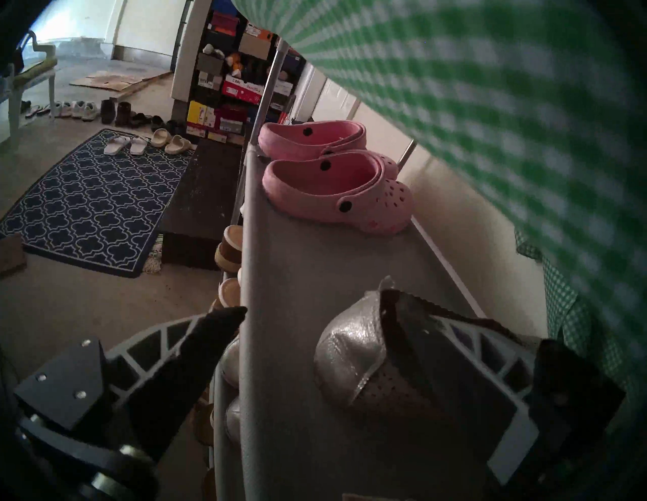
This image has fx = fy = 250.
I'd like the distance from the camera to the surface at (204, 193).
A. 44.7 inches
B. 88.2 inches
A
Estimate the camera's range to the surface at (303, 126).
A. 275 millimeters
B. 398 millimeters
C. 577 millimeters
B
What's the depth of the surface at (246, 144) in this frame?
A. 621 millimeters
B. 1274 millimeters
B
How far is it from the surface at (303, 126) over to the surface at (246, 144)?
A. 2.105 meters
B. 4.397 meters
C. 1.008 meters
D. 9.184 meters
C
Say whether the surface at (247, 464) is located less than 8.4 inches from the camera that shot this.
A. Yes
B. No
A
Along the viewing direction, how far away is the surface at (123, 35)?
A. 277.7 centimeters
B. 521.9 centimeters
A
